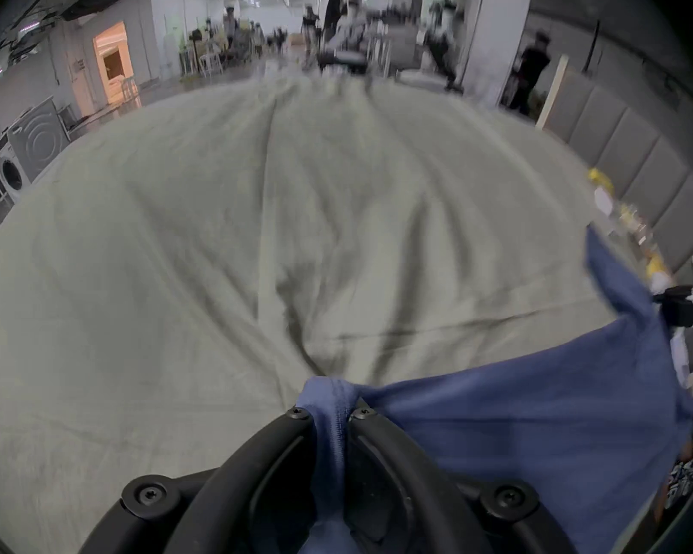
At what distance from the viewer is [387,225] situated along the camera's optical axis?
0.605 ft

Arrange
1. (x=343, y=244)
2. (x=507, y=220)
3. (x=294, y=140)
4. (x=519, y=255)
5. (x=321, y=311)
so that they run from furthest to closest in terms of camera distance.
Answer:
(x=294, y=140) → (x=507, y=220) → (x=519, y=255) → (x=343, y=244) → (x=321, y=311)

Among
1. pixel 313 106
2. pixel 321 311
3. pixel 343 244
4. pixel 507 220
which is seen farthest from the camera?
pixel 313 106

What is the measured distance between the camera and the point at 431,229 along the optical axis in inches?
7.47

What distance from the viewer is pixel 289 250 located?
0.160 metres

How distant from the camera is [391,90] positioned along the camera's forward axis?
465 mm

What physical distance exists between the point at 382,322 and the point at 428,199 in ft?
0.440

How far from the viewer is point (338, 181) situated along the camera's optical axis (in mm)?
210

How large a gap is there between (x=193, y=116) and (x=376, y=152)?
34.7cm

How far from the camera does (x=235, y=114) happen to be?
0.310 m

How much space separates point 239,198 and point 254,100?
0.327 metres

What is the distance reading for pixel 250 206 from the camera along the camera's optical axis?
0.182 m

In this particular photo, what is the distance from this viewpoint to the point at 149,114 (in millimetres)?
378

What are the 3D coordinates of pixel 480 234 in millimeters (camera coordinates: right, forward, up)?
(121, 199, 40)

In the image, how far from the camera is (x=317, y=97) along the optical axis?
37.1 centimetres

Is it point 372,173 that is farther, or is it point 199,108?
point 199,108

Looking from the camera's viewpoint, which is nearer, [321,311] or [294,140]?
[321,311]

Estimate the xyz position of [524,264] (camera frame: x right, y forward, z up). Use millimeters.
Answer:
(165, 189, 14)

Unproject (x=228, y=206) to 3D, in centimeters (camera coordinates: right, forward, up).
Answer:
(-9.6, 18.0, 5.9)

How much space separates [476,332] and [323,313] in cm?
10.1

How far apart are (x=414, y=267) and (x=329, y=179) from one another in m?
0.112

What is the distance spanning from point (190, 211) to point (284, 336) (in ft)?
0.456

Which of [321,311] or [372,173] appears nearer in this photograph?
[321,311]
